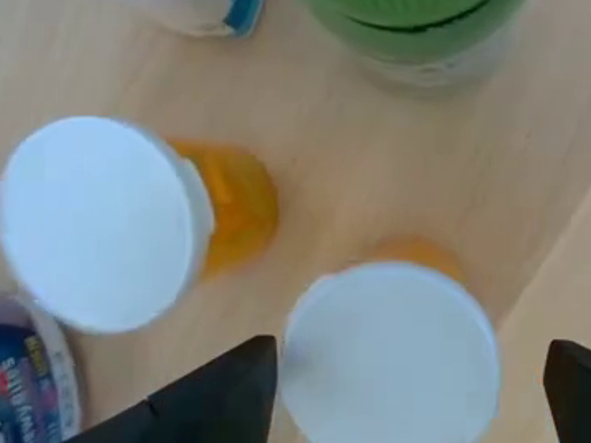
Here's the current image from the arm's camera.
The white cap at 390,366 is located 0.2 in from the end effector's fingertips.
